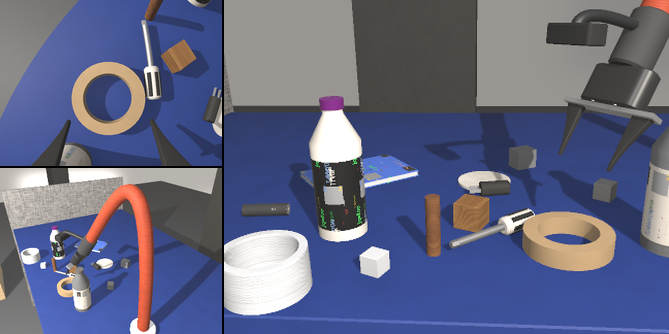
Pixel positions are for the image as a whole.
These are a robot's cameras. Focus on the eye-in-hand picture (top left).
Tell me the distance from the camera to the cylinder near x=152, y=9. [metres] Number only.
0.215
Check whether the distance from the camera to the cube near x=178, y=56 exceeds 0.097 meters. Yes or no?
yes
How much distance lies between the plug near x=212, y=107 and the spot at x=70, y=118, point to point in metres? Number only.
0.251
How far is the spot at x=80, y=156 from me, looking through this camera in metres? Number only.
0.199
Quick one: the spot at x=2, y=106 nearer the lens than the plug near x=212, y=107? Yes or no?
no
